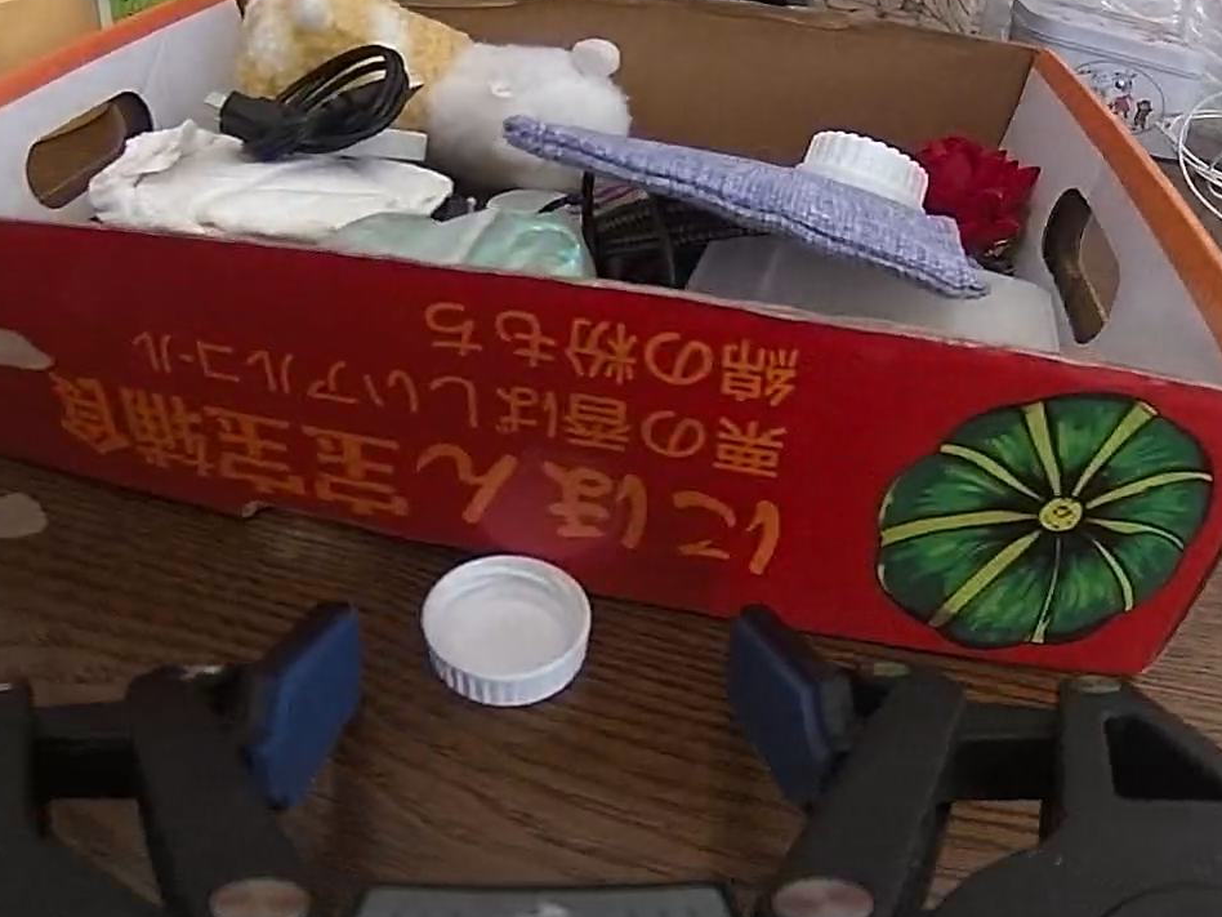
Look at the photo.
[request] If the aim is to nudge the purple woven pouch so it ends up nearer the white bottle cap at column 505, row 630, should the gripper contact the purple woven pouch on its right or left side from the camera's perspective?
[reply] right
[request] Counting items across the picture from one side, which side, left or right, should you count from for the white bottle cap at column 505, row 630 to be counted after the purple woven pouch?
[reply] right
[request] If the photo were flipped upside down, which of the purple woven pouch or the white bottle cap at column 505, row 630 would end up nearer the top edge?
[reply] the white bottle cap
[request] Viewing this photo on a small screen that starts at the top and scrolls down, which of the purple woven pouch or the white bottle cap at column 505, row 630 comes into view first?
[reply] the purple woven pouch
